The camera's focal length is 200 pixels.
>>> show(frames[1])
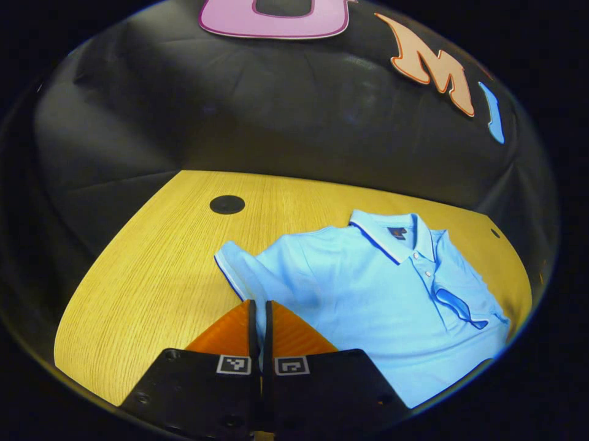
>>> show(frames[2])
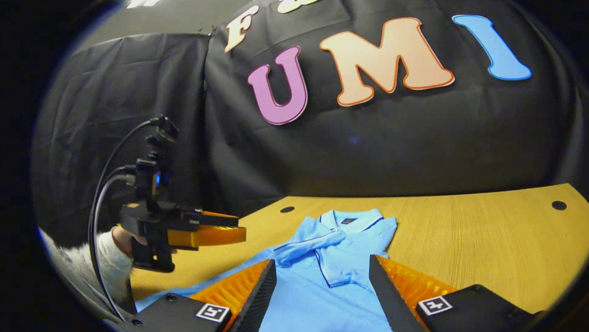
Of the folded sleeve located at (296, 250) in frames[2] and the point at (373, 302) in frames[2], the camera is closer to the point at (373, 302) in frames[2].
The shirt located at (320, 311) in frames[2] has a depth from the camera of one hundred ninety-four millimetres.
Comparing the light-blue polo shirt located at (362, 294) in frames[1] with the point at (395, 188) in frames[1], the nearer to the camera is the light-blue polo shirt located at (362, 294) in frames[1].
